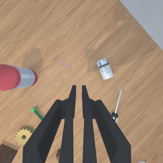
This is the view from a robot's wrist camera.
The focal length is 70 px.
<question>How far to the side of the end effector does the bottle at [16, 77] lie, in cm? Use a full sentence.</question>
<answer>The left-right offset of the bottle at [16, 77] with respect to the end effector is 13.3 cm left.</answer>
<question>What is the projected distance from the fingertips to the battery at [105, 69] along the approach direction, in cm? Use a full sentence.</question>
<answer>Along the gripper's pointing direction, the battery at [105, 69] lies ahead of the fingertips by 8.3 cm.</answer>
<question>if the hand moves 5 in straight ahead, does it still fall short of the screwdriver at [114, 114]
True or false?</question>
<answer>False</answer>
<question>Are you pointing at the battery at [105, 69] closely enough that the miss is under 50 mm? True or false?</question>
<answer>False</answer>
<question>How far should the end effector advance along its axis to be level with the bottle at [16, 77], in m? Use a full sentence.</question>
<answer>Looking down the gripper's axis, the fingertips are behind the bottle at [16, 77] by 0.021 m.</answer>
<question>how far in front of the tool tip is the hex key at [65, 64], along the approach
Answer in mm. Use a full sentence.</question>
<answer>The axial distance from the jaws to the hex key at [65, 64] is 113 mm.</answer>
